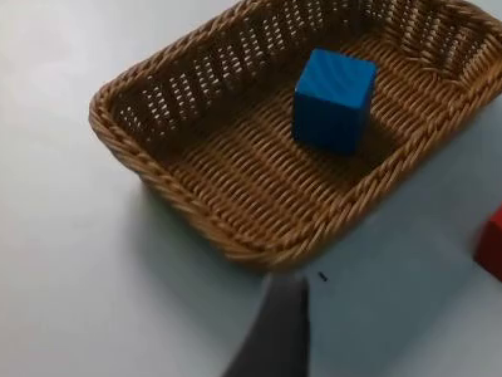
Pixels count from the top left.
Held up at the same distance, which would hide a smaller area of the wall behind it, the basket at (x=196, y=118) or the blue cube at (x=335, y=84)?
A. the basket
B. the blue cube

B

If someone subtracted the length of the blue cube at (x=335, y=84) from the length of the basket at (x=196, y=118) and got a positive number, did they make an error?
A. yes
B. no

B

